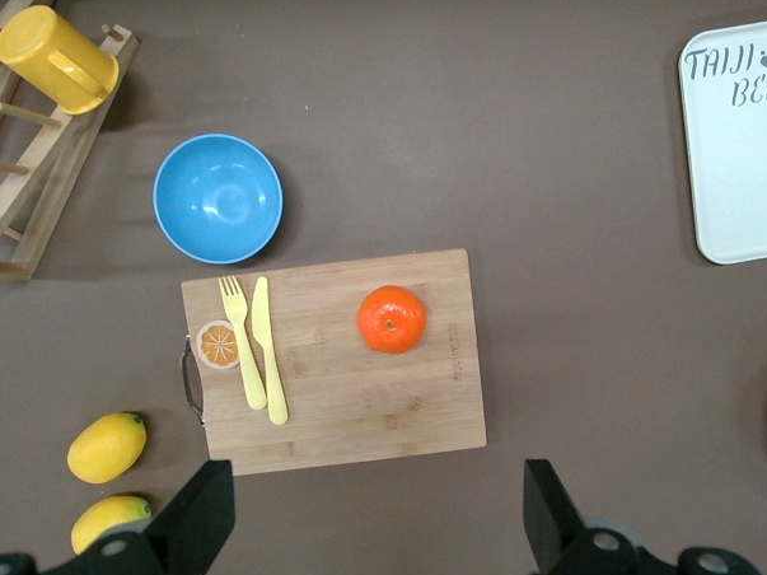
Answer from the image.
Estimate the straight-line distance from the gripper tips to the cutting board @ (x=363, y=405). About 42.5 centimeters
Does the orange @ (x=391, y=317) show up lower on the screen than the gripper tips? Nope
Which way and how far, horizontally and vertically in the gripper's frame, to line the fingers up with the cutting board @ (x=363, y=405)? Left 4.7 centimeters / down 11.6 centimeters
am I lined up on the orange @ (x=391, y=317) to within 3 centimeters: Yep
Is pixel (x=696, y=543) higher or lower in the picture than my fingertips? Lower
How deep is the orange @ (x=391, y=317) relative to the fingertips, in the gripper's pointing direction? About 34.8 centimeters
